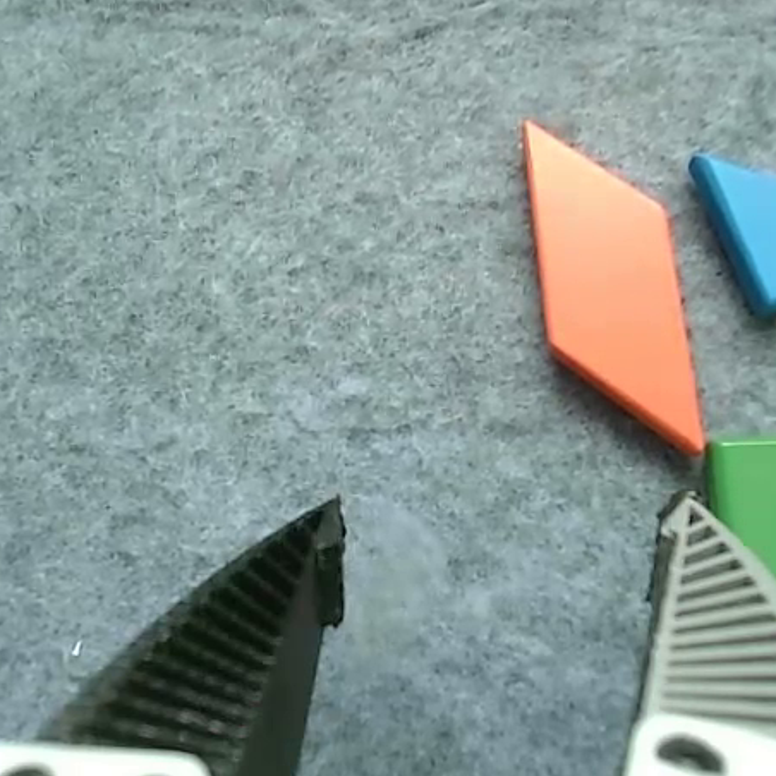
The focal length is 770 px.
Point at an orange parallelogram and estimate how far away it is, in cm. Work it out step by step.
Position in the image: (613, 313)
Endpoints: (542, 300), (678, 276)
Size in pixels = sqrt((678 - 542)^2 + (300 - 276)^2) = 138 px
Actual size ≈ 2.5 cm
Depth = focal length * actual size / size in pixels = 770 * 2.5 / 138 = 13.9 cm
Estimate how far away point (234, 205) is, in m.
0.177
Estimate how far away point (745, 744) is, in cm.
7.3
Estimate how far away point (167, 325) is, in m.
0.174
